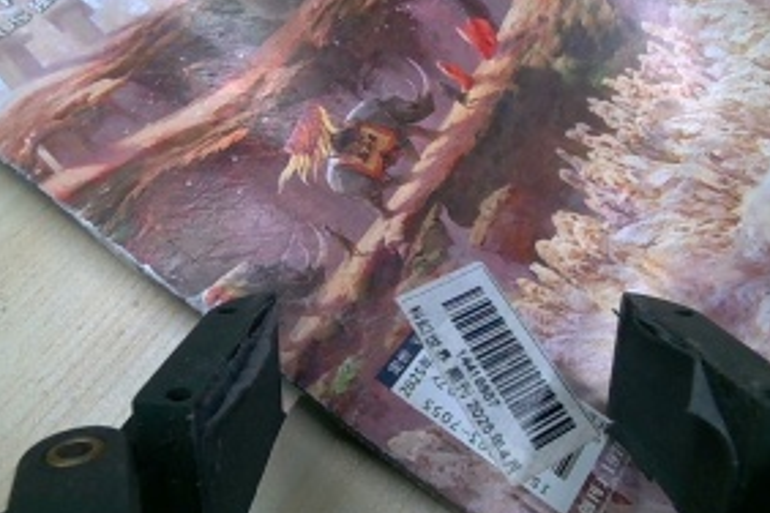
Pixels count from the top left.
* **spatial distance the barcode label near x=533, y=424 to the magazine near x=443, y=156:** 60 mm.
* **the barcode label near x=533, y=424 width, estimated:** 18 mm.
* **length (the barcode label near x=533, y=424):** 40 mm.
